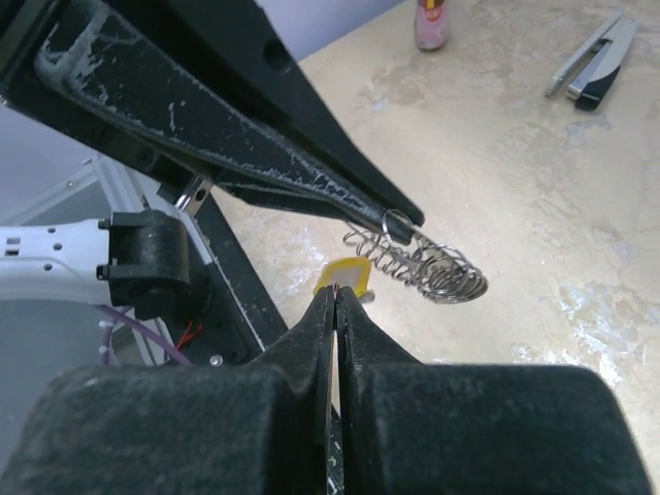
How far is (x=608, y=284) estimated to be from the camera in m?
0.413

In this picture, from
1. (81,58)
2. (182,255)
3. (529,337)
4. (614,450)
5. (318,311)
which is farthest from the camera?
(529,337)

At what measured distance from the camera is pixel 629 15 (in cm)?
55.4

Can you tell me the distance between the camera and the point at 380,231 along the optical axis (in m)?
0.148

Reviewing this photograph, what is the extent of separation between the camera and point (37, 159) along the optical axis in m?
0.551

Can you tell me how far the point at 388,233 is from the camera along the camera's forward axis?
148mm

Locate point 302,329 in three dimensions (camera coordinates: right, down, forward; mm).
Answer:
(-9, 19, 101)

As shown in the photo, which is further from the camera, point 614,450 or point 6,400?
point 6,400

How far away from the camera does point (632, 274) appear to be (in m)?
0.413

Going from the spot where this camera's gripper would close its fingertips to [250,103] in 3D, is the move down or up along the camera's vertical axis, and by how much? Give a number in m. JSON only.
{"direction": "up", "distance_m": 0.061}

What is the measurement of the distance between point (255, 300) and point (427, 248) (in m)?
0.353

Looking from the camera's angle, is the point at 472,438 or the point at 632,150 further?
the point at 632,150

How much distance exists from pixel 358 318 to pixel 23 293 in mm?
338

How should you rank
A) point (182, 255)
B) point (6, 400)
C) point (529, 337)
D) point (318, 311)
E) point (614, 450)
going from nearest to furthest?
1. point (614, 450)
2. point (318, 311)
3. point (182, 255)
4. point (529, 337)
5. point (6, 400)

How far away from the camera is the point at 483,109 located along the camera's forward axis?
1.736 ft

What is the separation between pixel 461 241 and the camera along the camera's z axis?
18.06 inches

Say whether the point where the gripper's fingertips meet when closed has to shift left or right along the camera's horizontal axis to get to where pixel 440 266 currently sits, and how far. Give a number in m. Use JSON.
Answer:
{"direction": "right", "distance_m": 0.042}

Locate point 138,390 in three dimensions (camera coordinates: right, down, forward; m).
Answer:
(-0.017, 0.012, 0.034)

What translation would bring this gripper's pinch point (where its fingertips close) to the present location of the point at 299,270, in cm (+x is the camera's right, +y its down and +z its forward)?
(-4.3, 0.5, 32.8)

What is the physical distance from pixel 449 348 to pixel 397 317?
6.1 centimetres

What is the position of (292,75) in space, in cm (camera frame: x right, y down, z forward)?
(-1.3, -5.3, 12.1)

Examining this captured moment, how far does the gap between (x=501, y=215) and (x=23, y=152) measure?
61.9 centimetres

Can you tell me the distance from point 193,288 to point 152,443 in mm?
415

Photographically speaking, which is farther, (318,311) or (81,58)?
(318,311)

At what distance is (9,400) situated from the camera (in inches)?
18.19

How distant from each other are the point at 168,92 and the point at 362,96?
0.509 meters

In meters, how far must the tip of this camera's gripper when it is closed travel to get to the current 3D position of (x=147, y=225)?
0.274
